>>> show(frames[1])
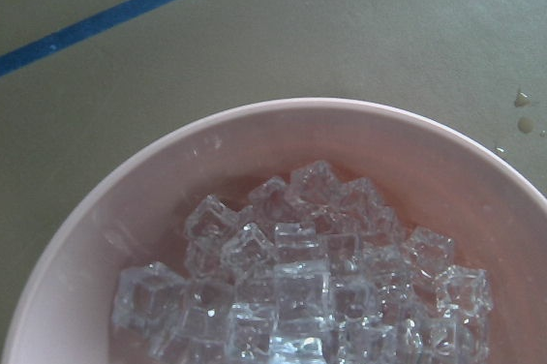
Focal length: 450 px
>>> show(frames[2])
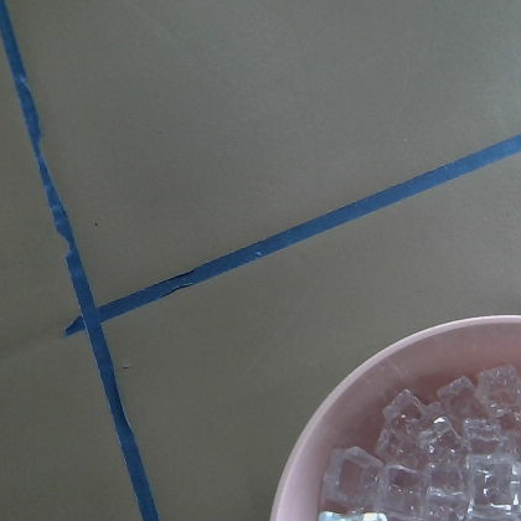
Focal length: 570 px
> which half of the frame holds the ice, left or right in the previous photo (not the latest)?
left
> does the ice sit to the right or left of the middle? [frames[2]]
right
